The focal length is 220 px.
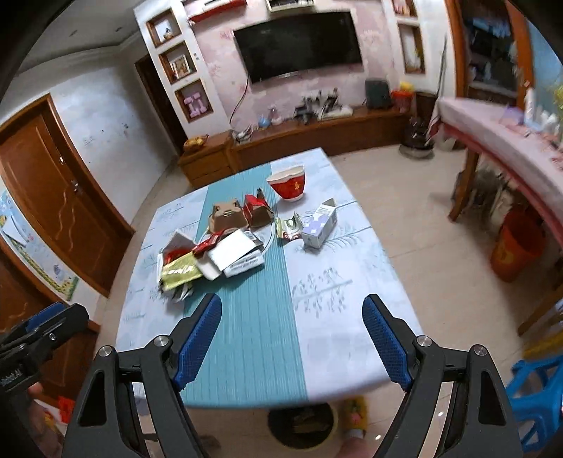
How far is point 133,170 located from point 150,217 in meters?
0.738

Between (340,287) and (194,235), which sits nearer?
(340,287)

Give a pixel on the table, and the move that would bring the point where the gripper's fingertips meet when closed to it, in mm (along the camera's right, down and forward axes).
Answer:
(352, 317), offset (99, 88, 196)

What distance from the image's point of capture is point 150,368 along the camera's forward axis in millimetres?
55

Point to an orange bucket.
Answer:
(515, 247)

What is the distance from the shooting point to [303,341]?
1.051ft

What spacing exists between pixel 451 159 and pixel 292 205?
77.05 inches

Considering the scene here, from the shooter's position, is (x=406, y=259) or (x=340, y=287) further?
(x=406, y=259)

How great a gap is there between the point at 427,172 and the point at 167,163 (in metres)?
3.517

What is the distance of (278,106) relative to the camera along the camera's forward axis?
6.158 ft

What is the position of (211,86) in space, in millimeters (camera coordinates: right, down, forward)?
(-721, -1406, 1524)

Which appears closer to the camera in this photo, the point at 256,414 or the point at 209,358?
the point at 209,358

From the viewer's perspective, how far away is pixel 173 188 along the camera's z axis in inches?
96.02

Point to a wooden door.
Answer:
[45, 197]

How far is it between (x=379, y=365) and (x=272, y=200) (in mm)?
458

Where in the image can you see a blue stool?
(535, 398)

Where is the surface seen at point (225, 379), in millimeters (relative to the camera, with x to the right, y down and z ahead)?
(-110, 234, 300)

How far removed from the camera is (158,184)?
266.6cm

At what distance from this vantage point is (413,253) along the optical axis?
3.519 ft

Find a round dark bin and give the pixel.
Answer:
[303,424]

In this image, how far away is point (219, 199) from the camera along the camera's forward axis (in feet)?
2.147

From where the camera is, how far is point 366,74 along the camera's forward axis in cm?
168.6

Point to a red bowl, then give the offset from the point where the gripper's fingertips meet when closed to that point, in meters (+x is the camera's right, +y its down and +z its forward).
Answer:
(288,183), offset (-0.006, -0.172, 0.377)
